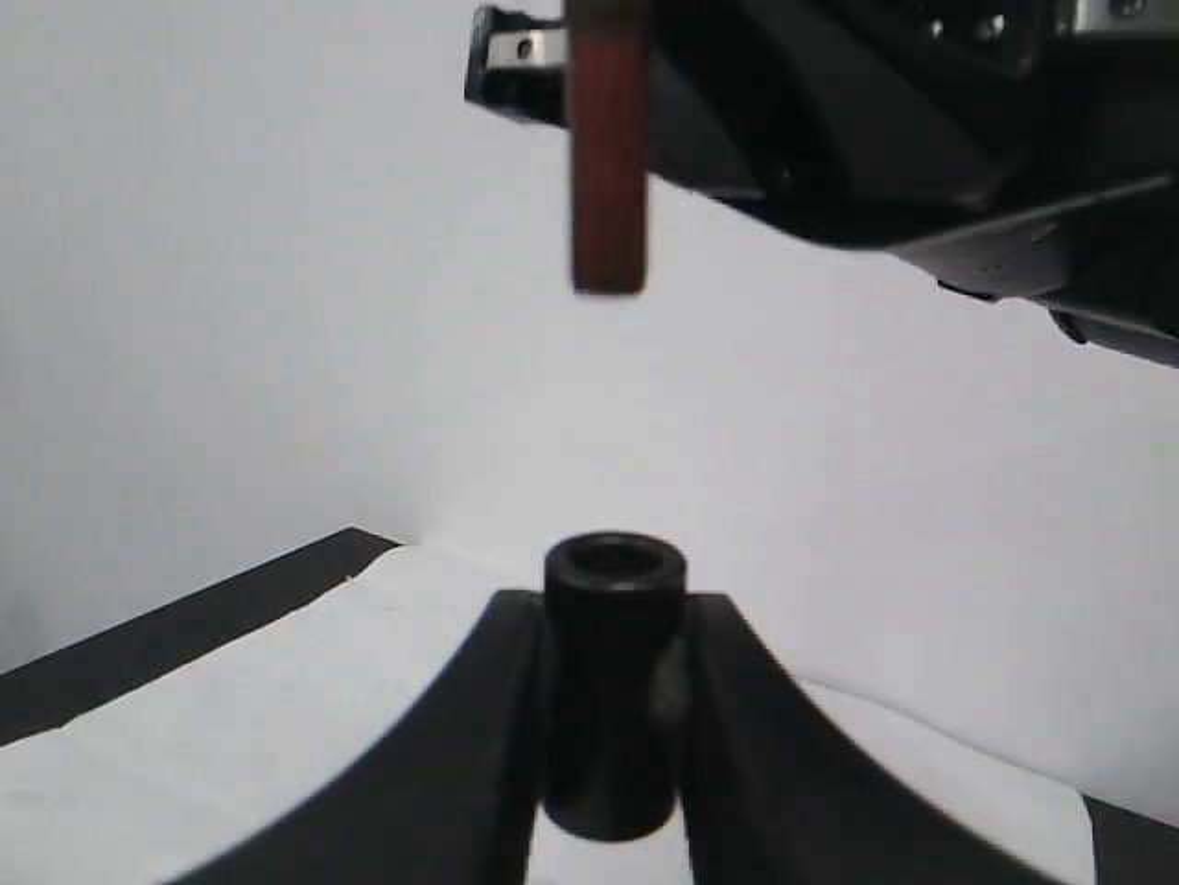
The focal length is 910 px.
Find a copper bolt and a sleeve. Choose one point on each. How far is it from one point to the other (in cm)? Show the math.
Copper bolt: pixel (610, 159), depth ~ 9.7 cm
Sleeve: pixel (614, 686), depth ~ 10.2 cm
Difference across the image ~ 5.8 cm
Depth difference = 10.2 - 9.7 = 0.5 cm
Total distance = sqrt(difference across the image**2 + depth difference**2) = sqrt(5.8**2 + 0.5**2) = 5.8 cm
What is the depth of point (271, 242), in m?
0.82
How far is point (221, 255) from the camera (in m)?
0.85
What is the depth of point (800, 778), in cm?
7.5
